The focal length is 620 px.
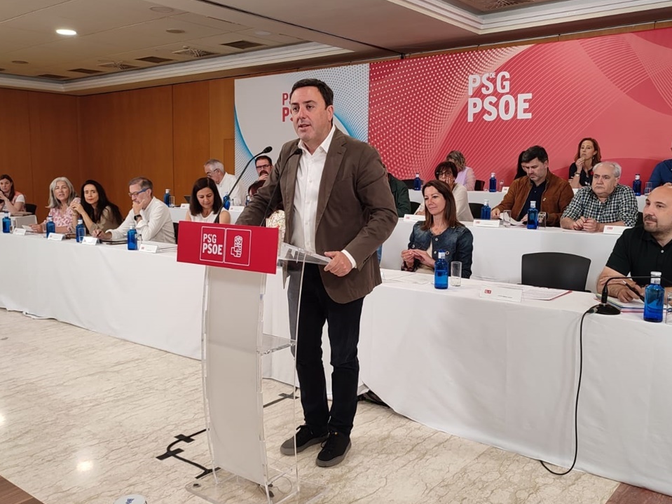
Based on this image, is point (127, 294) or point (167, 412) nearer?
point (167, 412)

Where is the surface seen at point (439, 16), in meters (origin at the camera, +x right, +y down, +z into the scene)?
(1.05, -2.39, 6.19)

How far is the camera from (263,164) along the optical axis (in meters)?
7.14

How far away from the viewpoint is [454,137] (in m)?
7.36

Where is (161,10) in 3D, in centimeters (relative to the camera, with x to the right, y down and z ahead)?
(-184, -254, 647)

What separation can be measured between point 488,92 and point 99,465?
5.89 m

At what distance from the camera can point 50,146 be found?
12.9 m

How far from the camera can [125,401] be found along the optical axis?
328 centimetres

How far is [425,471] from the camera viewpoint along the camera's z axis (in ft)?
8.11

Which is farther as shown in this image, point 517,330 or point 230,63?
point 230,63

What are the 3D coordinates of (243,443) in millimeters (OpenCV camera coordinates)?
(-317, 656, 2132)

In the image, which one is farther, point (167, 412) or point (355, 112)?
point (355, 112)

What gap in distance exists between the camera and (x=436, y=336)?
278 cm

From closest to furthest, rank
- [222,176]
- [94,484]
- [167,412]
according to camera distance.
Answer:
[94,484], [167,412], [222,176]

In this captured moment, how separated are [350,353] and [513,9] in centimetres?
545

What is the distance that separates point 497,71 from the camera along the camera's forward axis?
6916 millimetres

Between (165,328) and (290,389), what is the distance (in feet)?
3.66

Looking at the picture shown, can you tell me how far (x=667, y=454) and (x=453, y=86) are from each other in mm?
5706

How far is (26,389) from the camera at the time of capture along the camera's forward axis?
11.3 ft

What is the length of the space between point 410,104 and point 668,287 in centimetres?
550

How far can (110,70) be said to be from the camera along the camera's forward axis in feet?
35.8

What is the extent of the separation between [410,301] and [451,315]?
8.7 inches

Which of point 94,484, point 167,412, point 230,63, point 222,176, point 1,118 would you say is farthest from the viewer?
point 1,118
